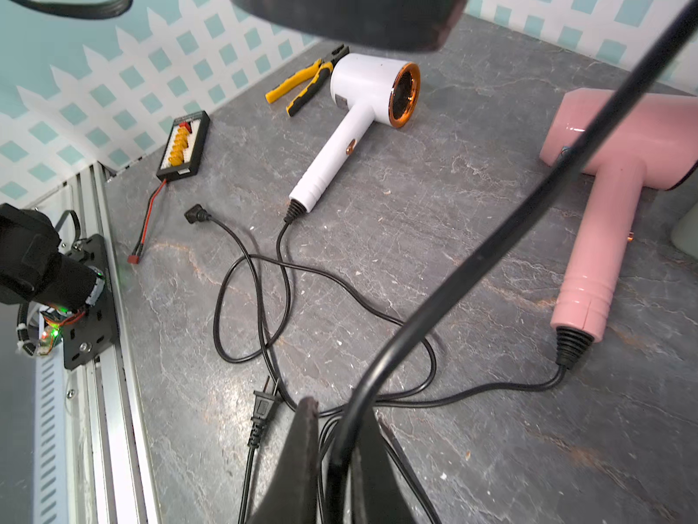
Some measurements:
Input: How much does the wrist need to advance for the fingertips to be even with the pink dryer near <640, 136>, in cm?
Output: 21.8 cm
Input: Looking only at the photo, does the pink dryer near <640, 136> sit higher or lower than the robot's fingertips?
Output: higher
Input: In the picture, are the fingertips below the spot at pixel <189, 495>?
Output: no
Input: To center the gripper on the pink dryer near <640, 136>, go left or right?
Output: right
